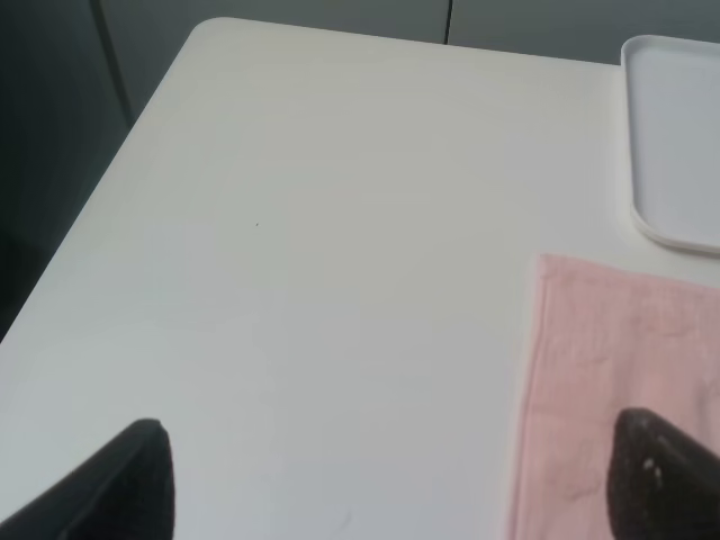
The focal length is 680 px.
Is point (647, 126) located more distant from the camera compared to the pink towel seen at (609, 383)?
Yes

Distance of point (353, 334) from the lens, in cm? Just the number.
43.9

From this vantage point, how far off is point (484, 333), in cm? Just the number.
44.4

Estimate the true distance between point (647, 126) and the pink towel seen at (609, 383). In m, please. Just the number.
0.266

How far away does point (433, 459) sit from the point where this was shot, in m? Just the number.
0.388

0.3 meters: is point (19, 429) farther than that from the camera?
Yes

